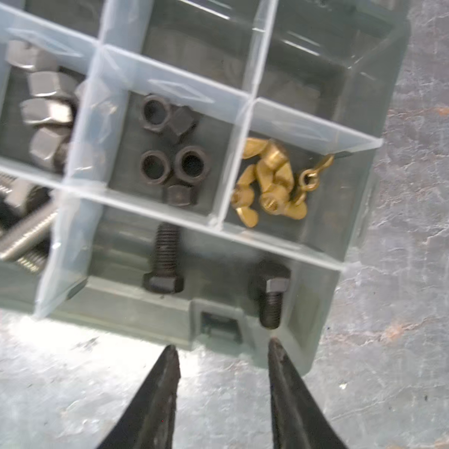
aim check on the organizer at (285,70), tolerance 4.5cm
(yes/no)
No

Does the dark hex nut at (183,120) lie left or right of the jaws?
left

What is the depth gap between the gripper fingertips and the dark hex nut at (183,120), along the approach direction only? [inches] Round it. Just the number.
4

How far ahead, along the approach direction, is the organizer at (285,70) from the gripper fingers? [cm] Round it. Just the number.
14

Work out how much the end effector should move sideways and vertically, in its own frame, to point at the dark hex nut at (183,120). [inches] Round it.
1 left / 3 up

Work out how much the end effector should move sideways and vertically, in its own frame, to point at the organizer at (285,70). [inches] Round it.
2 right / 4 up

